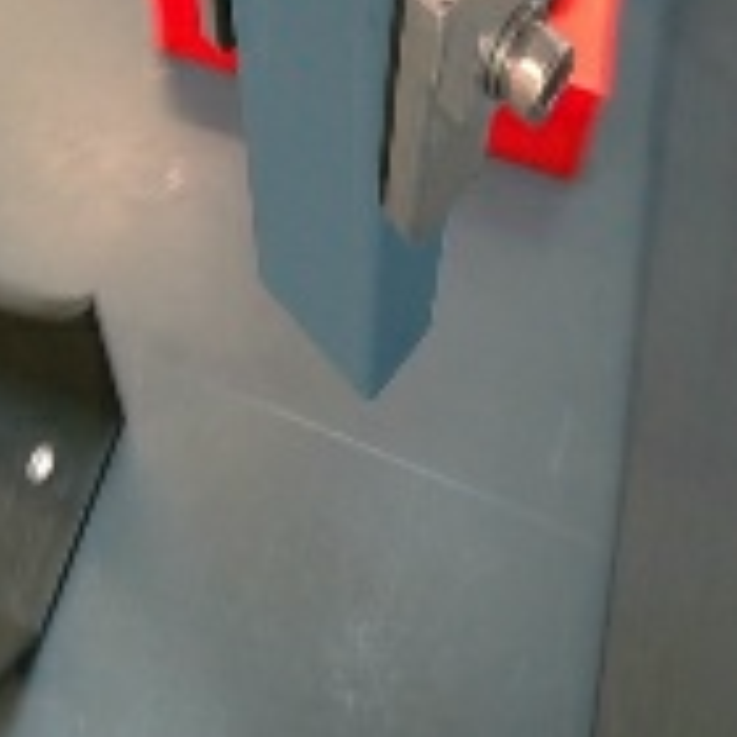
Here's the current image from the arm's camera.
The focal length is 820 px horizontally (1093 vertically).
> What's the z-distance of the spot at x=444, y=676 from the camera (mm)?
Estimated at 331 mm.
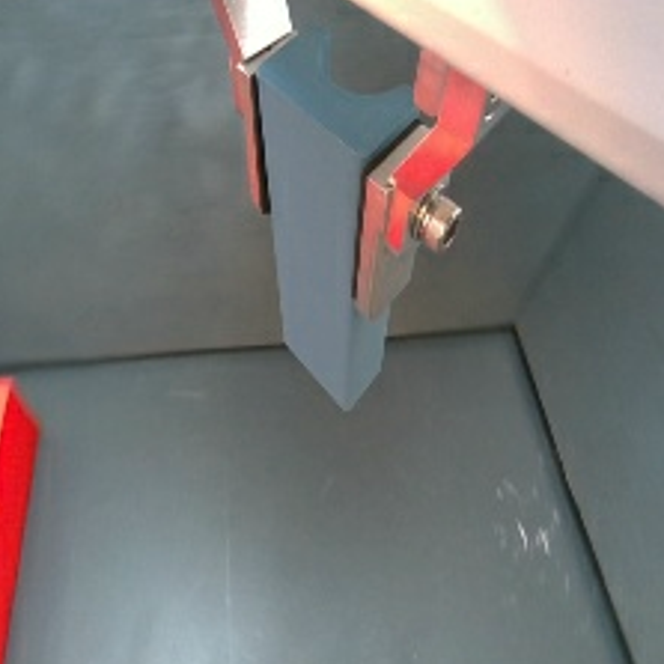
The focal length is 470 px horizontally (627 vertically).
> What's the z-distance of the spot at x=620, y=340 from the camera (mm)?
Estimated at 354 mm.
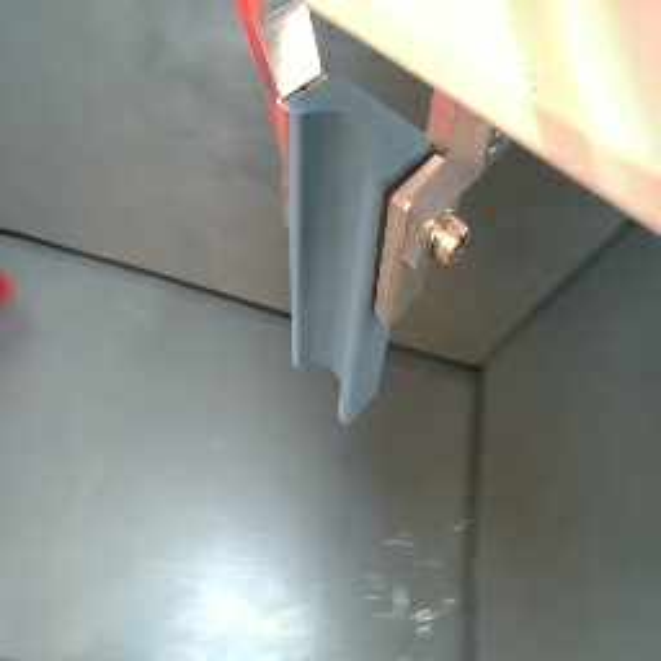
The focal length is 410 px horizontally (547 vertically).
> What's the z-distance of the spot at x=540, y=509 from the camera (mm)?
Estimated at 224 mm.
